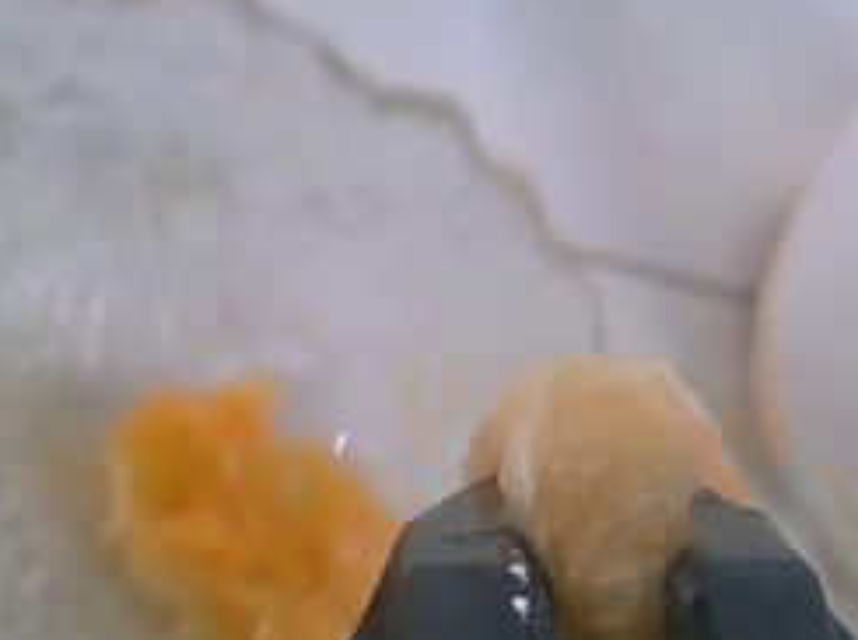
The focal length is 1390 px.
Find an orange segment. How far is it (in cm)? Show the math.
Location: (243, 522)
Opposite edges: (173, 604), (327, 451)
Size in the image = √((327 - 173)² + (604 - 451)²) = 217 px
Physical size ≈ 3.2 cm
Distance = focal length · physical size / size in the image = 1390 · 3.2 / 217 = 20.5 cm
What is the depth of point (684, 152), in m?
0.310
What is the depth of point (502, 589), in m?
0.076
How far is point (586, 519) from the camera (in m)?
0.085
